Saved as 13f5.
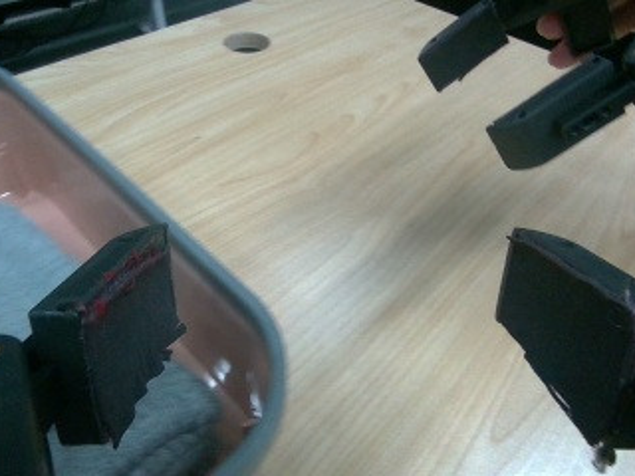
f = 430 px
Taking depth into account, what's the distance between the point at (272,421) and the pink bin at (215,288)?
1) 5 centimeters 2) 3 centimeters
1
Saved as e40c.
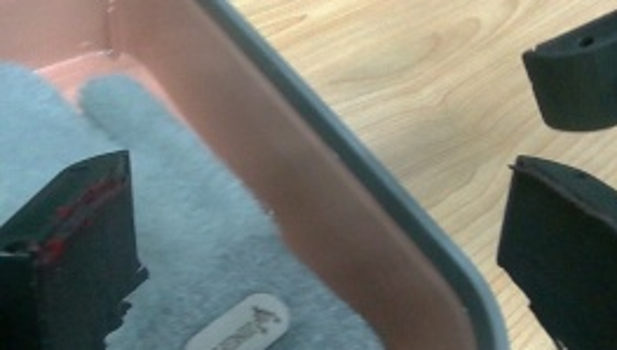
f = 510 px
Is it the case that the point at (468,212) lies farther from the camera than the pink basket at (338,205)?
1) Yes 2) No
1
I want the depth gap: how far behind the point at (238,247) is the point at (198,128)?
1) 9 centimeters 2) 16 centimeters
1
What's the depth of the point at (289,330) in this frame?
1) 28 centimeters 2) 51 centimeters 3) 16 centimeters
3
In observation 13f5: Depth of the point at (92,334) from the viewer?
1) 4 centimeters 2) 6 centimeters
2
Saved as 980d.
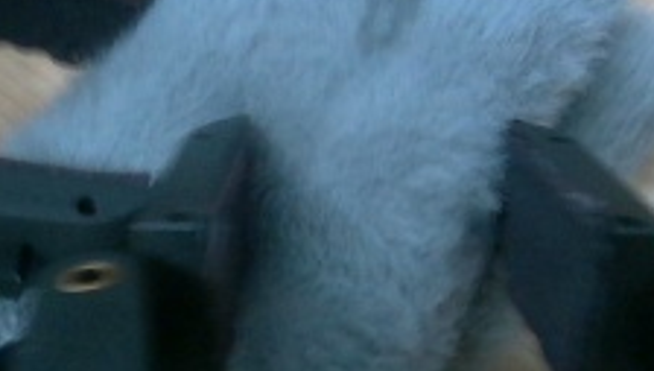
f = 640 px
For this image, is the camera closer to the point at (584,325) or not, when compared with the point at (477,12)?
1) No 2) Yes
2
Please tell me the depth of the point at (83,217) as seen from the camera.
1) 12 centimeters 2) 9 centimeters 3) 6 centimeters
2
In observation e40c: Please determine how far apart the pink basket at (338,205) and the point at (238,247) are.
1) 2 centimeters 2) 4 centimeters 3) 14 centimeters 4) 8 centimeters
2
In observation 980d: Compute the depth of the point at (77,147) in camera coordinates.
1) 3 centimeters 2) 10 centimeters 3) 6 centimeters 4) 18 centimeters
2
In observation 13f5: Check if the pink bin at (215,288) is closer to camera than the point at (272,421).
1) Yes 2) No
2
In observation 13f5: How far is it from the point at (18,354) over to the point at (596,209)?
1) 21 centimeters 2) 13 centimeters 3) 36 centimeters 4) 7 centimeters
3
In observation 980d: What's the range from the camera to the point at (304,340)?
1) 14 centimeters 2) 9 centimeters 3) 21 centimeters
2
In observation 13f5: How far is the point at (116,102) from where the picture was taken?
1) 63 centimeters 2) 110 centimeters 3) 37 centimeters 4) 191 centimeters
3
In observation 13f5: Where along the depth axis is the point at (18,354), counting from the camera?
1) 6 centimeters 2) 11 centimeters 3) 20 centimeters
1
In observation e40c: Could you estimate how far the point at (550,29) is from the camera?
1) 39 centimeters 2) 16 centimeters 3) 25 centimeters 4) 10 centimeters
1
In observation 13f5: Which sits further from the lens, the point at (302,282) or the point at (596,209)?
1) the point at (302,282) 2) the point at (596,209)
2
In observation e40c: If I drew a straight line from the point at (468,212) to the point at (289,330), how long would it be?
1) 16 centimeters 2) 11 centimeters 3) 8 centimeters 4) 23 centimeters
1
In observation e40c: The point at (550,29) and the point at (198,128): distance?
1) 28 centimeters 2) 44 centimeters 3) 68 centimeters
1
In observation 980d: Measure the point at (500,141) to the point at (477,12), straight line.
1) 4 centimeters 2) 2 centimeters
2
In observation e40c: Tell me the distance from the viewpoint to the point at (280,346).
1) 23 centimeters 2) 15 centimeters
2
